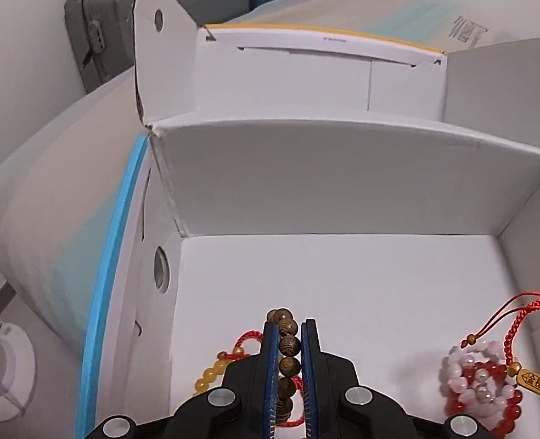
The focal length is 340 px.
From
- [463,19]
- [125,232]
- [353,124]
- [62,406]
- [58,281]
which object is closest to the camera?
[125,232]

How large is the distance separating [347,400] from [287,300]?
0.195 meters

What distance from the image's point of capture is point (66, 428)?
607 mm

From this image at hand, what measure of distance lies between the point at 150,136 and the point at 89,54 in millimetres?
661

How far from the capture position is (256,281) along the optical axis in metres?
0.273

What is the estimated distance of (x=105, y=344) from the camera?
13.0cm

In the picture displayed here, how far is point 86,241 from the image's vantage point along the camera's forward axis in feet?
0.983

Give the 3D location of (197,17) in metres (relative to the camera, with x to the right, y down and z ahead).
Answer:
(-0.184, -0.503, 0.717)

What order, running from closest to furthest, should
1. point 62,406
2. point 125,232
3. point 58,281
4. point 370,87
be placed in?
point 125,232 < point 58,281 < point 370,87 < point 62,406

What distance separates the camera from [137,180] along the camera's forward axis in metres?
0.185

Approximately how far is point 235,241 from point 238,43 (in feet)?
0.870

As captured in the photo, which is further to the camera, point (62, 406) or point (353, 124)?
point (62, 406)

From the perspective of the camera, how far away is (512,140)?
280 millimetres

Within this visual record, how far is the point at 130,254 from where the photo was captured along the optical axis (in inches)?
6.65

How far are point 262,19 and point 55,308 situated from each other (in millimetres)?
655

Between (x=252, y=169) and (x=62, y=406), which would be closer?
(x=252, y=169)

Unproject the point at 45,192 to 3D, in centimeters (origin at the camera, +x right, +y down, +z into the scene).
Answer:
(-26.5, -3.9, 33.6)

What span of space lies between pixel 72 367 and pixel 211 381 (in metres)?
0.732

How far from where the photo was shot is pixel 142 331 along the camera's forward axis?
185 mm

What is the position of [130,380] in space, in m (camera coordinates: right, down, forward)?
(-0.075, 0.083, 0.153)

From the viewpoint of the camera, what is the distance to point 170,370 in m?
0.226

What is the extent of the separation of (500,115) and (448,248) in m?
0.170

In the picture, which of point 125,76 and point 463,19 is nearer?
point 125,76
